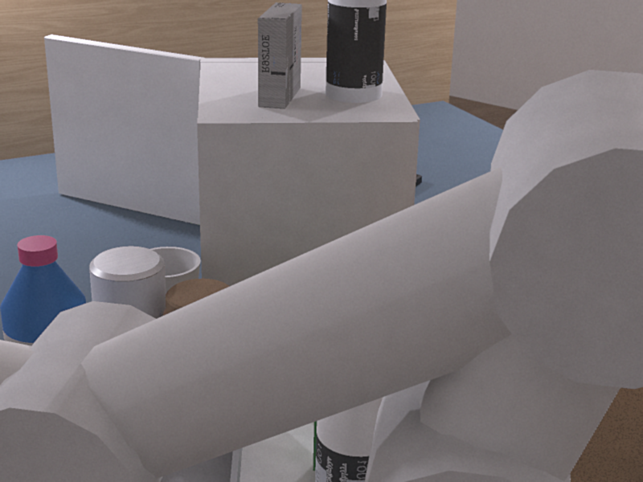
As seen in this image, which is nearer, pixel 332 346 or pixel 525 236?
pixel 525 236

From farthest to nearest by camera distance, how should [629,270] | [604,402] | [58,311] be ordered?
[58,311] > [604,402] > [629,270]

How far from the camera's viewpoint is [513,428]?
0.47 metres

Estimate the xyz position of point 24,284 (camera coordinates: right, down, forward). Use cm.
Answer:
(-23.4, 3.4, 78.8)

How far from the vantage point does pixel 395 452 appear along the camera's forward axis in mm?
500

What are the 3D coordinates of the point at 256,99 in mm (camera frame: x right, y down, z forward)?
(-67, -147, 1034)

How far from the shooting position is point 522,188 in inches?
16.15

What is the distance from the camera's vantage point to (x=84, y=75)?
1251mm

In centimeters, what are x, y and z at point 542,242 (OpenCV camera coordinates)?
(9.0, 0.0, 40.8)

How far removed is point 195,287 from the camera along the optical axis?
883 millimetres

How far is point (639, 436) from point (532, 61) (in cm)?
373.3

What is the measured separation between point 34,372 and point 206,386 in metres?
0.11

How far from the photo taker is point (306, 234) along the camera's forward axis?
101.6 cm

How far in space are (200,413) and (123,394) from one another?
0.05 metres

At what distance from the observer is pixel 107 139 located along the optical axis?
4.180ft

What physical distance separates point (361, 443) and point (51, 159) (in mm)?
923

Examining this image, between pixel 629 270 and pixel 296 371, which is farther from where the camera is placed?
pixel 296 371

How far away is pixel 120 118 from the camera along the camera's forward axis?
1253 mm

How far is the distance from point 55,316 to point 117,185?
0.53m

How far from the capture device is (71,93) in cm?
127.1

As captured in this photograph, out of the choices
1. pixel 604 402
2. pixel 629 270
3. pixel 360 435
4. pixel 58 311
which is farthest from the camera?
pixel 58 311

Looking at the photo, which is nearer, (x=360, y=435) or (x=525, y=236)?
(x=525, y=236)

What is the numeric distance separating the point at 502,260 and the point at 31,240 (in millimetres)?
489
